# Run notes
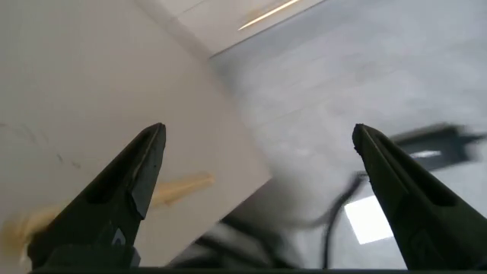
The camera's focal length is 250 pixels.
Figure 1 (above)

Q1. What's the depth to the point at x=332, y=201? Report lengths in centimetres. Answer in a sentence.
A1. I'd say 74.7 cm.

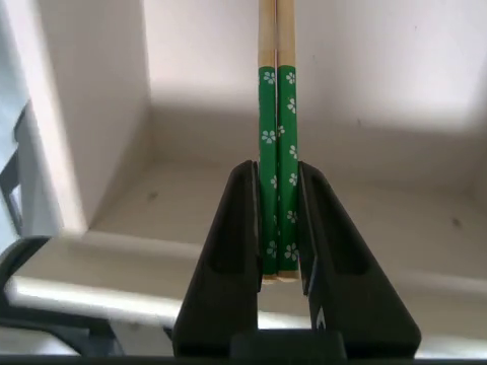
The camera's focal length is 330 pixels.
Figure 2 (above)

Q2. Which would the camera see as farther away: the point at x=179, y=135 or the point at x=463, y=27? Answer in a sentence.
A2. The more distant is the point at x=179, y=135.

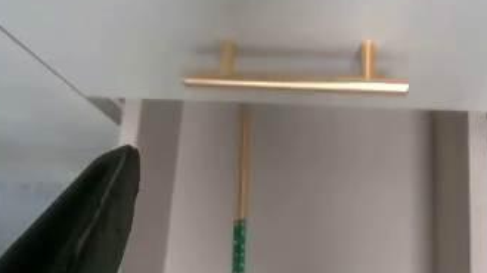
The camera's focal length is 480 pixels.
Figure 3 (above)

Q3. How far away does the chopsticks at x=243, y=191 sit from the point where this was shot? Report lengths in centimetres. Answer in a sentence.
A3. It's 56.0 cm away.

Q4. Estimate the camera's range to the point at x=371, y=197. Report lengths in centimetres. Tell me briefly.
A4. About 54.2 cm.

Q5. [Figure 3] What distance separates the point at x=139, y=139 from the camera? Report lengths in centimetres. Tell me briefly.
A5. 45.0 cm.

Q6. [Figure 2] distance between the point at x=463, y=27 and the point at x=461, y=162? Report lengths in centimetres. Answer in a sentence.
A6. It's about 12.0 cm.

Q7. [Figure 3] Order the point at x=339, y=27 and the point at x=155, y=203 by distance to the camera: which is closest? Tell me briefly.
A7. The point at x=339, y=27, by the look of it.

